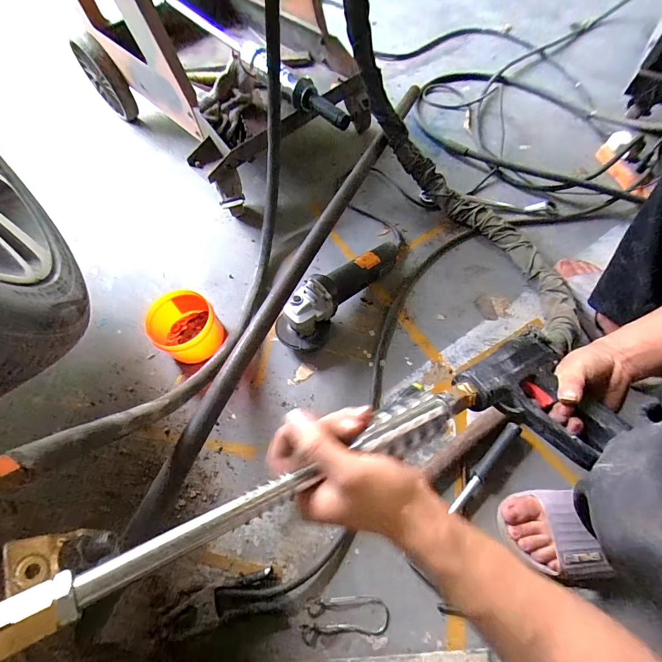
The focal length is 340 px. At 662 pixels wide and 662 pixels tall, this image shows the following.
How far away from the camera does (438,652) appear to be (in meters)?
0.418

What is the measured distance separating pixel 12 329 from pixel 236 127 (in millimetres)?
521

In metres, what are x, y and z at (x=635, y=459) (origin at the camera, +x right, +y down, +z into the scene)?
(0.178, 0.075, 0.198)

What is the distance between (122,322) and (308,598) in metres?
0.553

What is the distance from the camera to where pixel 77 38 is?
654mm

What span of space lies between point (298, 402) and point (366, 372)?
5.04 inches

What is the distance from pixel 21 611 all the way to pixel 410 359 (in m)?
0.530

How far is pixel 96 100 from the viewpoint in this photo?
0.778m

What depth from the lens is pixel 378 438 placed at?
271mm

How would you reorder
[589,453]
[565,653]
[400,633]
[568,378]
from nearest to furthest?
1. [565,653]
2. [589,453]
3. [568,378]
4. [400,633]

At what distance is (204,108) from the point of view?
0.652 metres

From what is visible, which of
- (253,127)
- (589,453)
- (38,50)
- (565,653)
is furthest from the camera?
(38,50)

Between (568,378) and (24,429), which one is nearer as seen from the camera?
(568,378)

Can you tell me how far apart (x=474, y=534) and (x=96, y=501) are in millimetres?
519

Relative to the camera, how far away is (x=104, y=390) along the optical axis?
579mm

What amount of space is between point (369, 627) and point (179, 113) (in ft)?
2.907

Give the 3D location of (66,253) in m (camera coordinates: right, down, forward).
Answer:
(-0.389, -0.115, 0.498)

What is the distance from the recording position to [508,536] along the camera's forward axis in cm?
45.9

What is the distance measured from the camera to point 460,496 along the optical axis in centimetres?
48.5

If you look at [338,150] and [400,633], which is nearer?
[400,633]

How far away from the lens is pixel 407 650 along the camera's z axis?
422 millimetres

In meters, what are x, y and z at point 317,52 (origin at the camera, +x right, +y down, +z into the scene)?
(-0.026, -0.523, 0.637)

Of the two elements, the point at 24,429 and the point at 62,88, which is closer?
the point at 24,429
